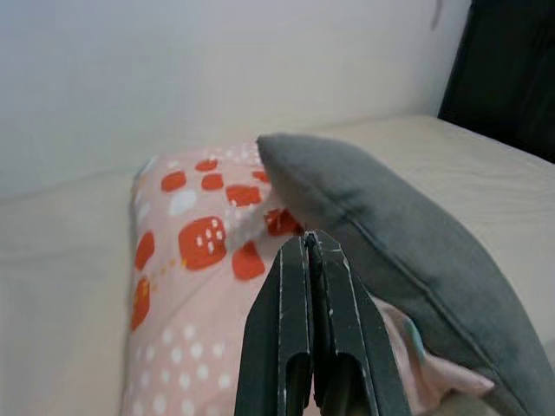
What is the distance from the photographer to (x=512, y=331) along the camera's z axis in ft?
1.152

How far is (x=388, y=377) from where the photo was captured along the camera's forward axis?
0.063 meters

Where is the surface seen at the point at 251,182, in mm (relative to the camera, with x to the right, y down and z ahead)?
(-45, -39, 571)

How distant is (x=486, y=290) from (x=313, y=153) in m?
0.232

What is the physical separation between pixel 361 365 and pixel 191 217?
45.3 centimetres

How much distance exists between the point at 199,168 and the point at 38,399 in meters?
0.394

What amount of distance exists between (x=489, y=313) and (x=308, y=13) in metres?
0.852

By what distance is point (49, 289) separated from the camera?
592 millimetres

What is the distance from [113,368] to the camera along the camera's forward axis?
46.8cm

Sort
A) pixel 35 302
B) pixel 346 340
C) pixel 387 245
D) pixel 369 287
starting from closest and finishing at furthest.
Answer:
1. pixel 346 340
2. pixel 387 245
3. pixel 369 287
4. pixel 35 302

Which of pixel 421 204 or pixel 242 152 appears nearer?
pixel 421 204

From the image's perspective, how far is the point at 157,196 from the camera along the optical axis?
1.862 feet

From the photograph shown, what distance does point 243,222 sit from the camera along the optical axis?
47.9cm

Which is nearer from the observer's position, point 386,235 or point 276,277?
point 276,277

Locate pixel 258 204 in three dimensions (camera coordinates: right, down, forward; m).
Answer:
(-0.030, -0.002, 0.513)

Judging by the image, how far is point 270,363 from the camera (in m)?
0.065

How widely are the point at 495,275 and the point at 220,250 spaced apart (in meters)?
0.318

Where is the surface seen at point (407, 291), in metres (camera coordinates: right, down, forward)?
(0.133, 0.089, 0.363)

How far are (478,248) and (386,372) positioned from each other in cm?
40.5

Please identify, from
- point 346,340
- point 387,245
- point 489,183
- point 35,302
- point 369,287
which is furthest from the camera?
point 489,183

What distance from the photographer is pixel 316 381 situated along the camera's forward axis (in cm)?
7.3

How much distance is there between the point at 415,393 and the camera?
379mm
